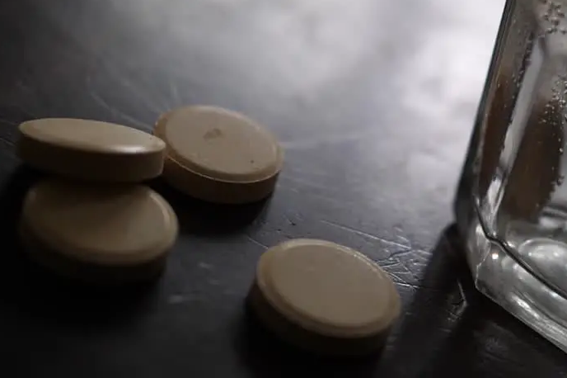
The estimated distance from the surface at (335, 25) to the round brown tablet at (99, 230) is 4 inches.
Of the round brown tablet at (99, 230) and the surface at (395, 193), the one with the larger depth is the surface at (395, 193).
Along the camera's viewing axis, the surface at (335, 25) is 12 inches out.
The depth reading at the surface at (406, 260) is 10 inches.
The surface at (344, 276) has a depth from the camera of 9 inches.
